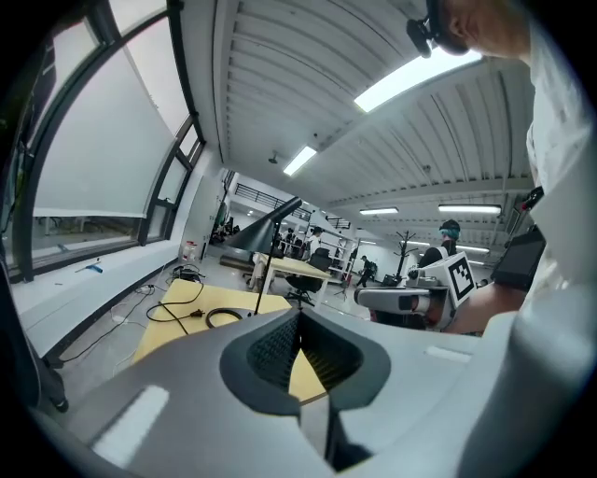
Find the distance between the point at [249, 112] and the point at [201, 133]. [metres] Number only.
=> 1.13
What distance is the point at [307, 202] from the camera at? [metres] Number only.
=> 4.68
So how far is the point at [413, 281] from the point at [424, 236]? [metres] Number only.
=> 6.27
Distance, the point at [307, 202] to the point at [264, 151]? [metres] Number only.
=> 2.21
what is distance of the point at [201, 133] to the camera
[metres] Number only.
=> 2.05
Guess how far the point at [249, 112] is from the lens. [metres] Number only.
=> 1.79
Give the range difference of the point at [264, 151] relative to the point at [413, 281]. [metres] Number only.
=> 2.73
In this picture, how far from the camera is the point at [424, 236]? [metres] Number only.
=> 4.36
